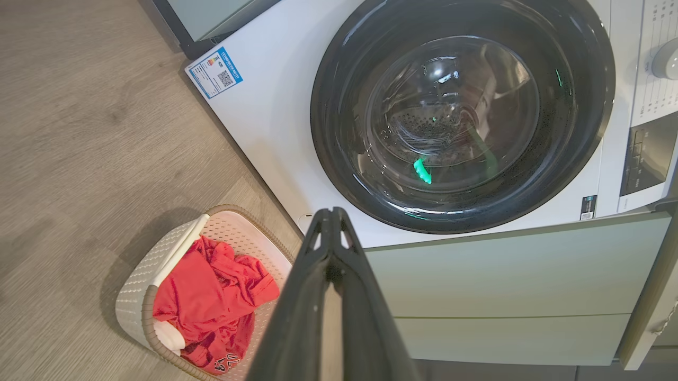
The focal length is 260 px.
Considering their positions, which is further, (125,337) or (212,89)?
(212,89)

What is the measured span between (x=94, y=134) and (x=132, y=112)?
0.079m

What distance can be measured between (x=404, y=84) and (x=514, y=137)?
221mm

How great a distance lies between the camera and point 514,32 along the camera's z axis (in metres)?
0.352

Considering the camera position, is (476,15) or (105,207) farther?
(105,207)

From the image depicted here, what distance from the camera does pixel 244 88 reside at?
0.529 metres

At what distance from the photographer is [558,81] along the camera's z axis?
1.225 feet

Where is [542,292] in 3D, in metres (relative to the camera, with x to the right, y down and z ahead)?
(0.585, 0.316, 0.724)

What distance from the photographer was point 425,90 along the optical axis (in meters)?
0.461

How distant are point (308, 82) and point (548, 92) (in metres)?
0.395

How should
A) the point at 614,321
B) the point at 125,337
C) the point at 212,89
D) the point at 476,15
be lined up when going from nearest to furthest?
the point at 476,15 < the point at 125,337 < the point at 212,89 < the point at 614,321

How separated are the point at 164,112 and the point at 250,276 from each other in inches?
14.60

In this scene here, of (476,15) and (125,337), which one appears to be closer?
(476,15)

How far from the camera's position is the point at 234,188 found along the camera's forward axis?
629mm

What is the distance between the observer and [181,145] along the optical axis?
53.1 centimetres

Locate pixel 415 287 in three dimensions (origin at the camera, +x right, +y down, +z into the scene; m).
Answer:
(0.253, 0.345, 0.852)

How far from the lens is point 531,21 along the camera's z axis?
0.330m

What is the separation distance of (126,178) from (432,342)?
1232mm

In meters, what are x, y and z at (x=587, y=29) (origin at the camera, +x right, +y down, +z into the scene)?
(0.315, -0.193, 0.309)

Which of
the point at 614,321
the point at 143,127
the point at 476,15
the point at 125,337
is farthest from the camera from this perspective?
the point at 614,321

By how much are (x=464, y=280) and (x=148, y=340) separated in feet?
2.541

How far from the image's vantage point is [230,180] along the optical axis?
2.034 ft

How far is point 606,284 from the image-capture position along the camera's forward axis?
2.077ft
